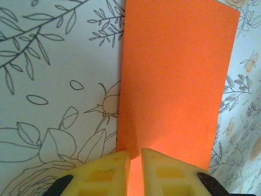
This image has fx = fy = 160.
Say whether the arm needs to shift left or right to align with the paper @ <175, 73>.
Right.
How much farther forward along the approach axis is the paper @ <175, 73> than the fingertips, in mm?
Approx. 22mm.
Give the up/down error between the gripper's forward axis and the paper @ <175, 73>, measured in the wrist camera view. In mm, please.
44mm up.
